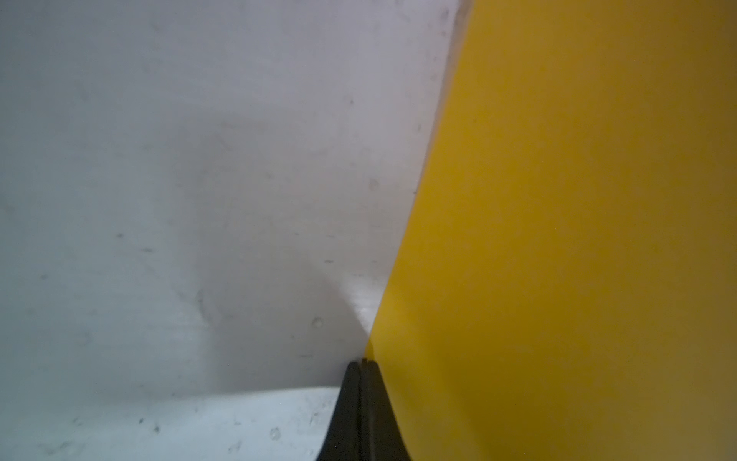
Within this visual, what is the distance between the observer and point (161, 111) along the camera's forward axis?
0.058m

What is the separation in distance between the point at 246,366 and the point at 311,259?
0.132ft

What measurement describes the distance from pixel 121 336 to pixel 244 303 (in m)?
0.032

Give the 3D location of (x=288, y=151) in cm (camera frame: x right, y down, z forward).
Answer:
(-2.0, -1.8, 6.8)

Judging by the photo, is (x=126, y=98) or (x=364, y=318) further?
(x=364, y=318)

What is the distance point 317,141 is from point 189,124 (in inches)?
1.16

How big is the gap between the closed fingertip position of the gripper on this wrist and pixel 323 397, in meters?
0.018

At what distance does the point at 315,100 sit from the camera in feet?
0.215

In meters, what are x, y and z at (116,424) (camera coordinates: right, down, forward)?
(-0.075, 0.056, 0.078)

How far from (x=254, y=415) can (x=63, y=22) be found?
0.109 metres

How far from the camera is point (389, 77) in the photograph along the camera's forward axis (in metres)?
0.068

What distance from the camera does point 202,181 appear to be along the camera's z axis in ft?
0.212

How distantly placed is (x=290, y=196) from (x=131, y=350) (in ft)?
0.199

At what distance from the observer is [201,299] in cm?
7.4

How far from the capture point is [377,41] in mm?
65

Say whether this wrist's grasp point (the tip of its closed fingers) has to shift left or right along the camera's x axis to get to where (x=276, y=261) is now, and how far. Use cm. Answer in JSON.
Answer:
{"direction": "left", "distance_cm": 2.6}

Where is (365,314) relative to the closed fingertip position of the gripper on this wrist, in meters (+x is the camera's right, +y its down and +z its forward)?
(0.000, -0.022, -0.004)

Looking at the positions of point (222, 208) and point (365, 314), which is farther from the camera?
point (365, 314)

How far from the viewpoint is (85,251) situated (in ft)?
0.204

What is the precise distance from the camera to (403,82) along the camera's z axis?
0.069m

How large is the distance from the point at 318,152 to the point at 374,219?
25mm

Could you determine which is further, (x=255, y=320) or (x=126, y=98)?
(x=255, y=320)

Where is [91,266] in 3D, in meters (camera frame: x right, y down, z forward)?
(-0.067, 0.009, 0.063)

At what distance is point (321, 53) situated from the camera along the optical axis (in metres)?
0.063
